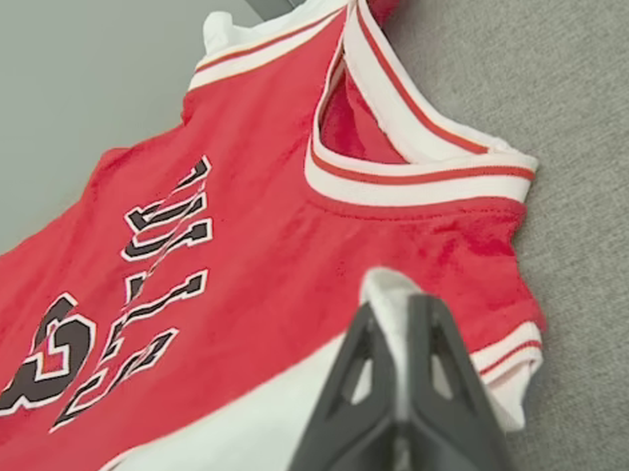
The range offset of pixel (505, 92) beyond pixel (541, 184) is 3.7 cm.
Of pixel (365, 178) and pixel (152, 63), the camera is farther from pixel (152, 63).
Pixel (365, 250) sits deeper in the scene than pixel (581, 288), by 4.8 cm.
The estimated depth of pixel (411, 231) from the camera is 22.1 cm.
